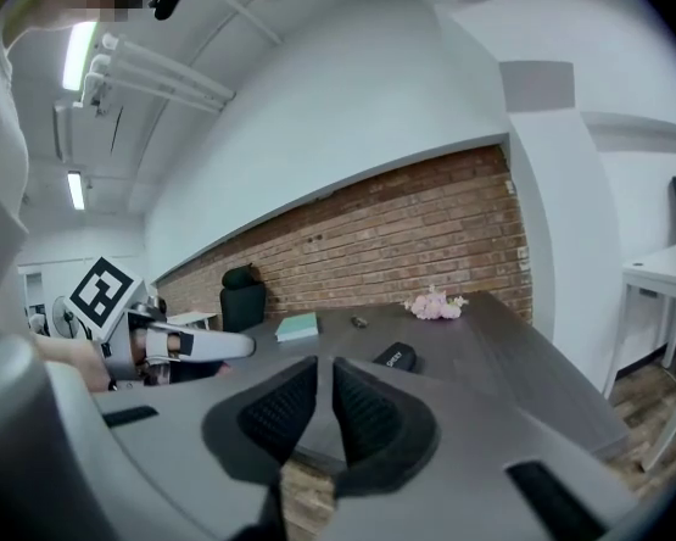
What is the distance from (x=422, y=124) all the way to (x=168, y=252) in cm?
315.0

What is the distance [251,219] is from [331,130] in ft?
2.501

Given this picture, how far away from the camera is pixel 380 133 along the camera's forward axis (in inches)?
29.23

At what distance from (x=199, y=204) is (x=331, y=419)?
81.13 inches

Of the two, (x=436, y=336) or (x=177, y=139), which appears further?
(x=177, y=139)

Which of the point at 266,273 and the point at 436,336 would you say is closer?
the point at 436,336

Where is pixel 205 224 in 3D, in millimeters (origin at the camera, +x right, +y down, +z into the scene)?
(-1245, -428, 1456)

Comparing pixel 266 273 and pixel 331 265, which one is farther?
pixel 266 273

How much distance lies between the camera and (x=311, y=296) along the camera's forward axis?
115.8 cm

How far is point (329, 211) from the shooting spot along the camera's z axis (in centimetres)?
104.5

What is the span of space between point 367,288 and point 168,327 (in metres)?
0.928

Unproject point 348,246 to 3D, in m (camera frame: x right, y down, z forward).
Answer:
(0.062, -0.133, 1.017)

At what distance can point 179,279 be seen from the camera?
218.6 centimetres

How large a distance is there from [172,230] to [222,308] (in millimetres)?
1629

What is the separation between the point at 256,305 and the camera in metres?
1.200

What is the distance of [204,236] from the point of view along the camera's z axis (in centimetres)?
148.4

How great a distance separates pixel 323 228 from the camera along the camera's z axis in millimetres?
1075

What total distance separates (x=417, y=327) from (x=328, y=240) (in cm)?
68.9

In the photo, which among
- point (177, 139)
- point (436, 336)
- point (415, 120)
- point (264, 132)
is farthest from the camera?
point (177, 139)

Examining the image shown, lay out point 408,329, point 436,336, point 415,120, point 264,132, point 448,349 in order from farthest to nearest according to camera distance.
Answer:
point 264,132 > point 415,120 > point 408,329 > point 436,336 > point 448,349

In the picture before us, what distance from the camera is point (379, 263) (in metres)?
0.953

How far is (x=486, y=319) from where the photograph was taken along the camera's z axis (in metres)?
0.483

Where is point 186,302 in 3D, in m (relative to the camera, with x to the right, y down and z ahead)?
(-2.141, 0.472, 2.129)
